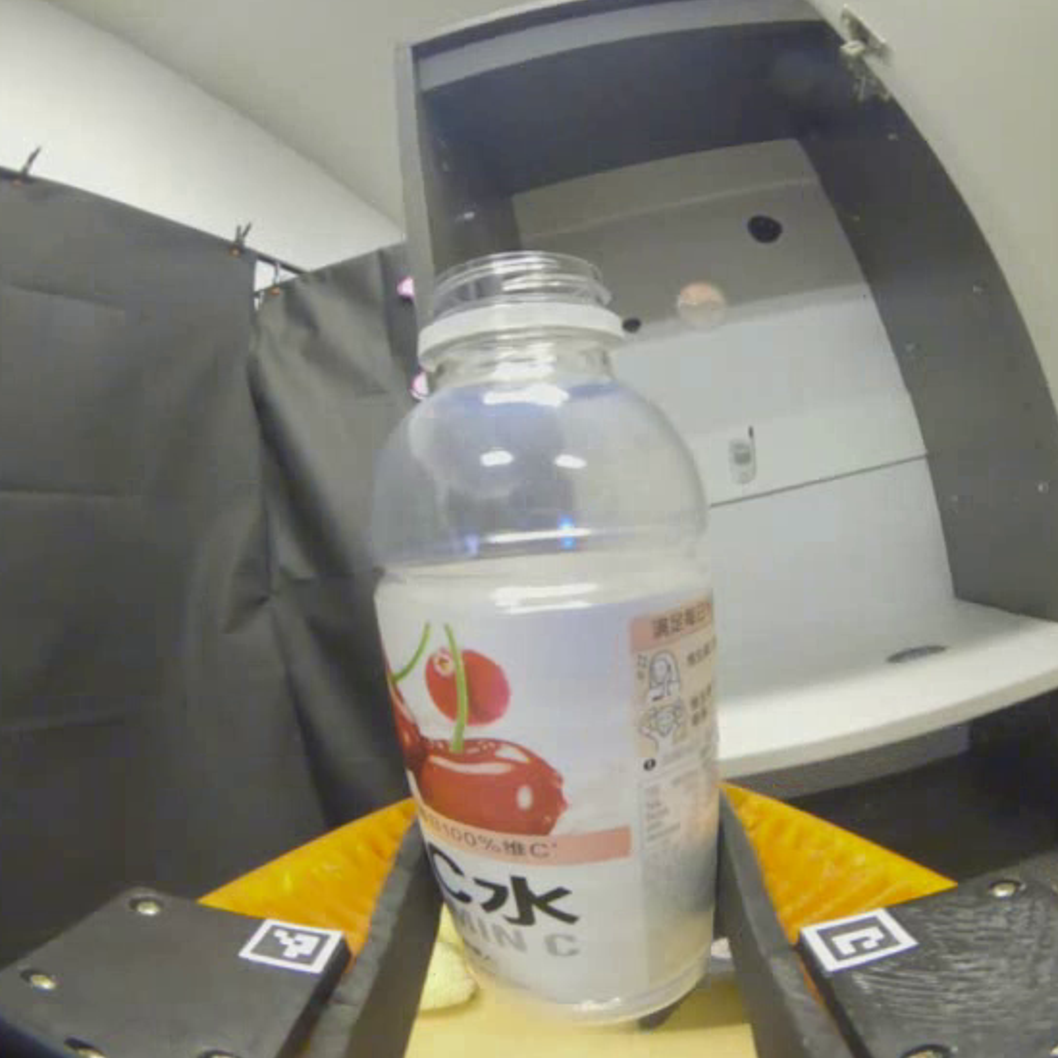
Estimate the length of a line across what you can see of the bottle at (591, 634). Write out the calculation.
Real size ~ 5.4 cm
Edge pixels: (383, 651), (712, 625)
Size in pixels = sqrt((712 - 383)**2 + (651 - 625)**2) = 330 px
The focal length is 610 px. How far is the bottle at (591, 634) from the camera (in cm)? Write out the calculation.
Distance from the camera = focal length * real size / size in pixels = 610 * 5.4 / 330 = 10.0 cm
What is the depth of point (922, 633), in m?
0.435
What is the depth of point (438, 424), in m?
0.101
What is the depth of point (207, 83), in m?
1.550
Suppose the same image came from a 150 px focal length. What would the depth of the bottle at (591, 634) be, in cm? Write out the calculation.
Distance from the camera = focal length * real size / size in pixels = 150 * 5.4 / 330 = 2.5 cm
